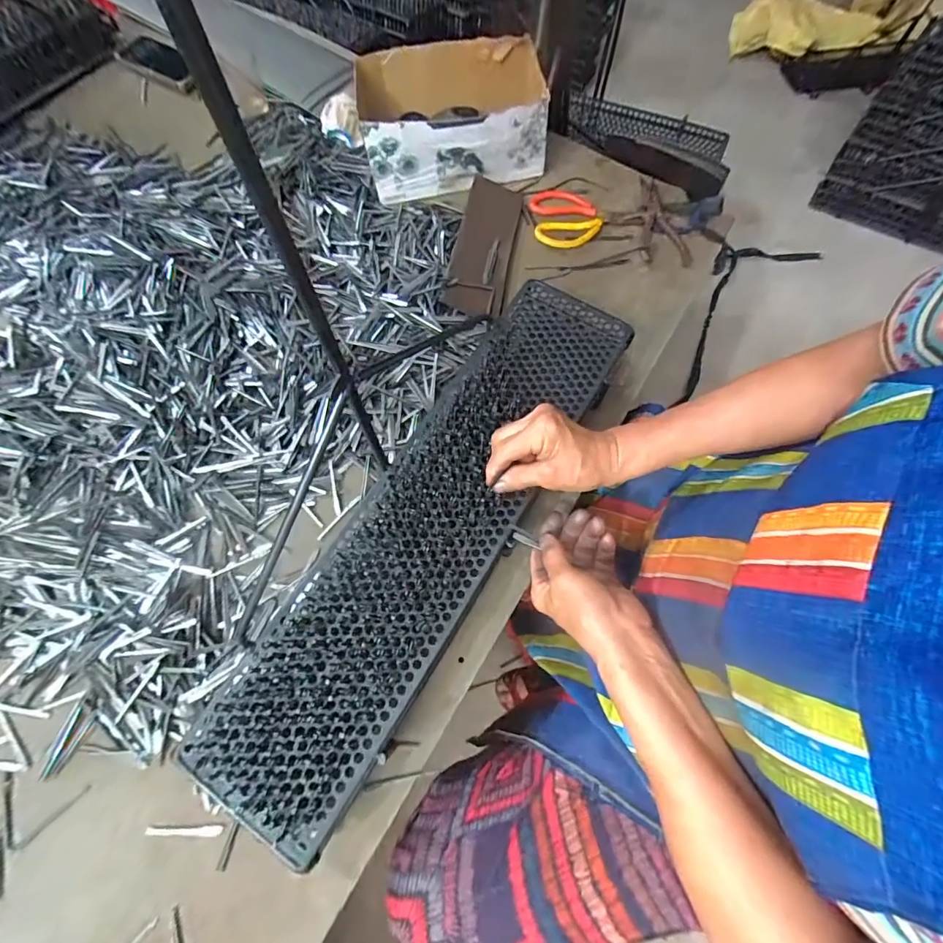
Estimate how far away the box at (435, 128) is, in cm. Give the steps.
Endpoints: (358, 114), (548, 114)
Real size: about 31.0 cm
Size in the image = 548 - 358 = 190 px
Focal length: about 440 px
Depth = focal length * real size / size in the image = 440 * 31.0 / 190 = 71.8 cm
